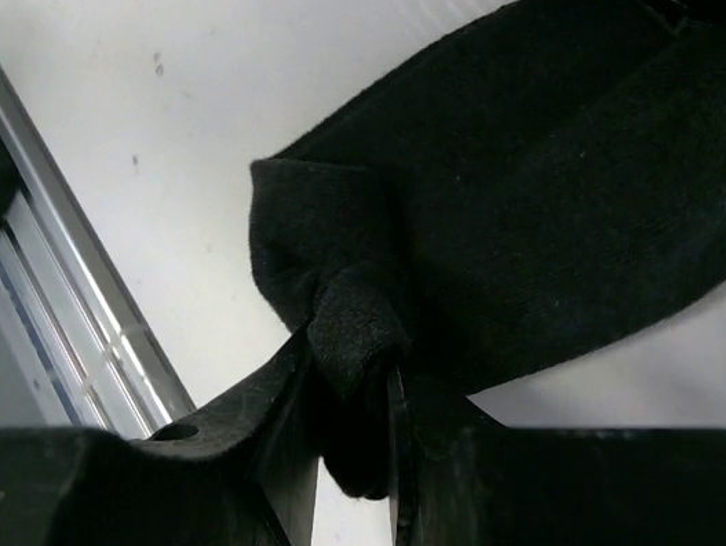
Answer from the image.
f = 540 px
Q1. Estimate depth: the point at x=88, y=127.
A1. 24cm

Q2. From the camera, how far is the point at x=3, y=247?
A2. 29cm

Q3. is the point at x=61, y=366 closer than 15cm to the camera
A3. no

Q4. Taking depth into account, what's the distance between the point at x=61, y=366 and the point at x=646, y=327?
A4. 27cm

